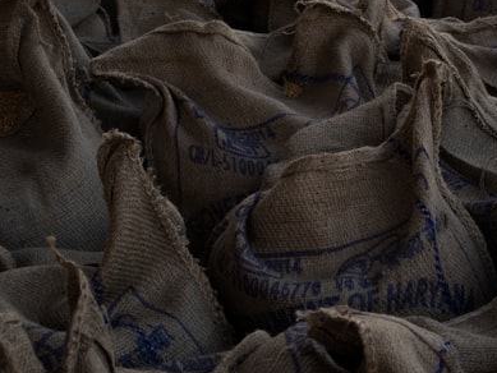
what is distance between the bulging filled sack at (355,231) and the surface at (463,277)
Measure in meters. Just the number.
0.20
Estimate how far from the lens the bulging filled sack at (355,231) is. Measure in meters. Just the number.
2.56
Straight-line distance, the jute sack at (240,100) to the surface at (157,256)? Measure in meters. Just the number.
0.52
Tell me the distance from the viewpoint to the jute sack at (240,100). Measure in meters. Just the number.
2.93
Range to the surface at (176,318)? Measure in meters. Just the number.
2.45
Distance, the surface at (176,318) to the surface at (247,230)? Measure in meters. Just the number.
0.20
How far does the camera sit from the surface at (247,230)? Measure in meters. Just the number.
2.57
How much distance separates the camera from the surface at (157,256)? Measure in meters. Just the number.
2.48
